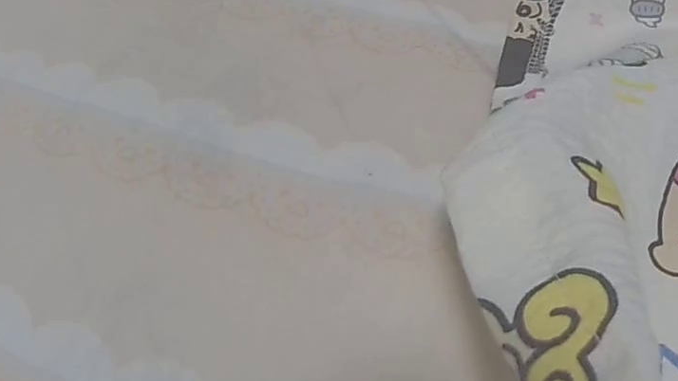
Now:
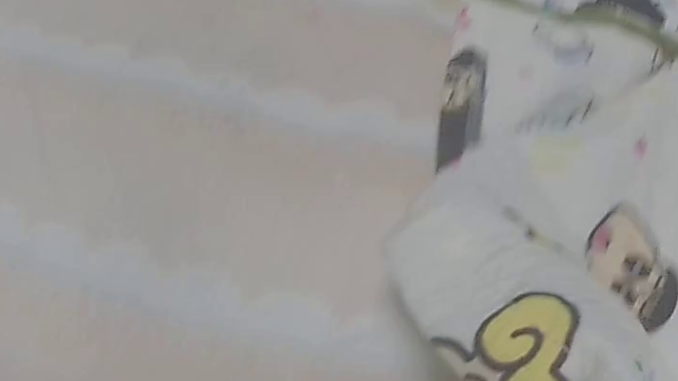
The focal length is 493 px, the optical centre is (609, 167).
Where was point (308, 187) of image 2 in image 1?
[292, 258]
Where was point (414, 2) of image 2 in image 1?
[435, 11]
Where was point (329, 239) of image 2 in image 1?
[317, 331]
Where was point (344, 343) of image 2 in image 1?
out of view
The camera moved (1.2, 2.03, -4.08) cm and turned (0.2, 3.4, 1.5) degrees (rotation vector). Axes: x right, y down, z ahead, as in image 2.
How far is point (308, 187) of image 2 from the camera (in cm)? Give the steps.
Same point in image 1: (292, 258)
Lens distortion: too large to triangulate
Depth by eye ≈ 15.3 cm
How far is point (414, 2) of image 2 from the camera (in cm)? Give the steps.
Same point in image 1: (435, 11)
Lens distortion: too large to triangulate
Depth by eye ≈ 22.7 cm
